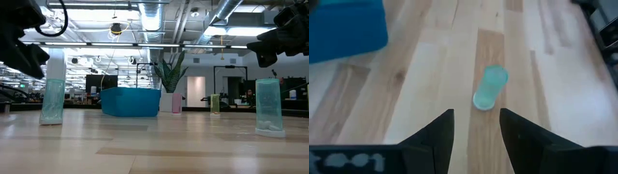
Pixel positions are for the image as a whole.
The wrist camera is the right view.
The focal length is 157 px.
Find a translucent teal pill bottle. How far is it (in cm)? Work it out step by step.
Location: (490, 87)
Endpoints: (479, 83), (499, 91)
Span in the image = √((499 - 479)² + (91 - 83)²) = 22 px
Physical span ≈ 2.2 cm
Depth = focal length × physical span / span in the image = 157 × 2.2 / 22 = 15.7 cm
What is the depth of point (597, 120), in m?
0.211
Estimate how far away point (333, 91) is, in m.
0.172
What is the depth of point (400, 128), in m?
0.165
